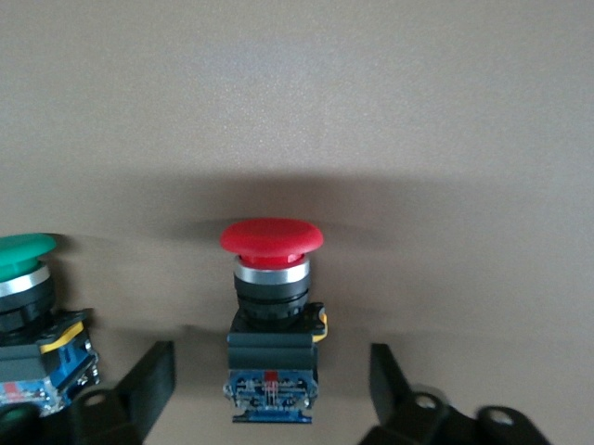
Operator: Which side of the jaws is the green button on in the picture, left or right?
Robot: left
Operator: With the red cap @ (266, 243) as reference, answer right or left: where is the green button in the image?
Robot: left
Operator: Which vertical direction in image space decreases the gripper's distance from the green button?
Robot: up
